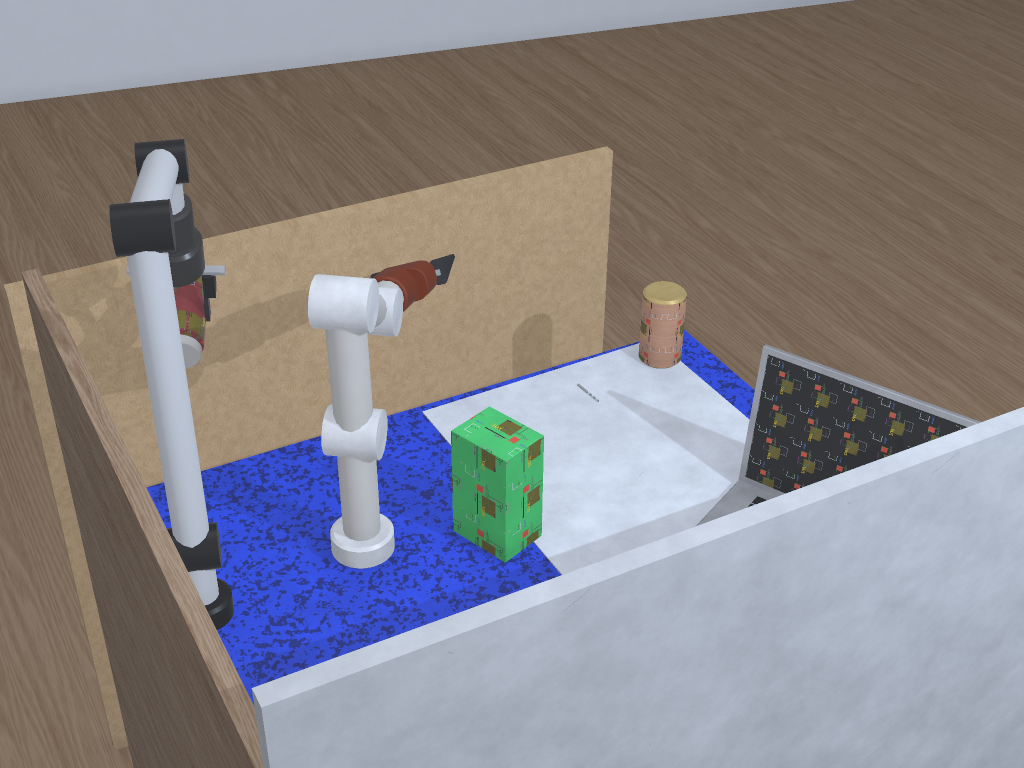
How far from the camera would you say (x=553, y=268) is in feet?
7.782

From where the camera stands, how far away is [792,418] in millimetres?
1802

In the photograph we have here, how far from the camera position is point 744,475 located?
188.1 centimetres

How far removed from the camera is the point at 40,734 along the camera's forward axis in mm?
2495

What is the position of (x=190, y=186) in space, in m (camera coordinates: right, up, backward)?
(-0.995, 0.611, -4.277)

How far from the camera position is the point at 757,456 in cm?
185.6

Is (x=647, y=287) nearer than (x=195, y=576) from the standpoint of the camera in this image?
No

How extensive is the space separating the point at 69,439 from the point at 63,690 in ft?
3.554

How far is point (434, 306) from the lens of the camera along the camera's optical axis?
7.519ft

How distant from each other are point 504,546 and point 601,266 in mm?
805

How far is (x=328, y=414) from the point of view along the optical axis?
1660mm

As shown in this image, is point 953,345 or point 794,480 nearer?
point 794,480

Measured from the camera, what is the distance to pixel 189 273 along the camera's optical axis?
180.2 centimetres

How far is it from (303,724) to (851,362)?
2.730m

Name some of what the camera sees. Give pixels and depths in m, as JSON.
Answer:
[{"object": "box", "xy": [497, 483], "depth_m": 1.702}]

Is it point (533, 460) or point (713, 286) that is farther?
point (713, 286)

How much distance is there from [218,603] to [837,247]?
108.06 inches

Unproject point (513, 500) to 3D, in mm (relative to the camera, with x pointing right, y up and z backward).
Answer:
(2, -145, -1720)
